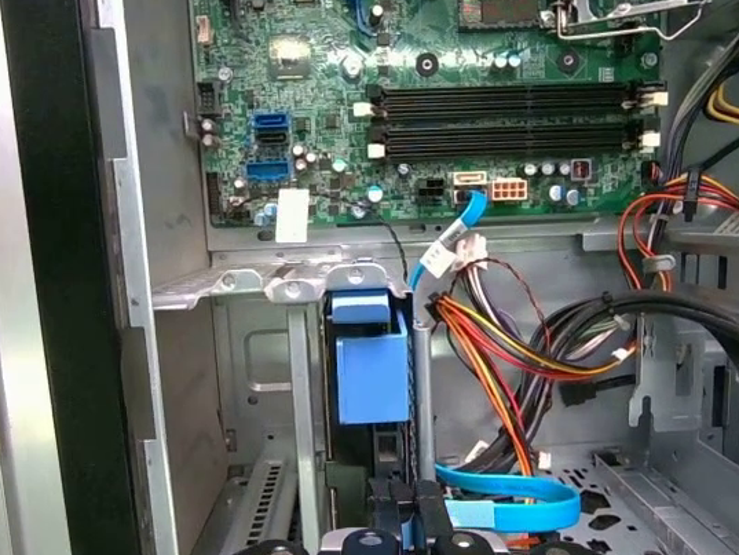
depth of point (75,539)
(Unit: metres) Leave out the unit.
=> 0.145
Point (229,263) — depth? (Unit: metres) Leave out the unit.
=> 0.304
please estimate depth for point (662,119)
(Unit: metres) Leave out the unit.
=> 0.297
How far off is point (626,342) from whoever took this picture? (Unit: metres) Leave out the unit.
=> 0.268
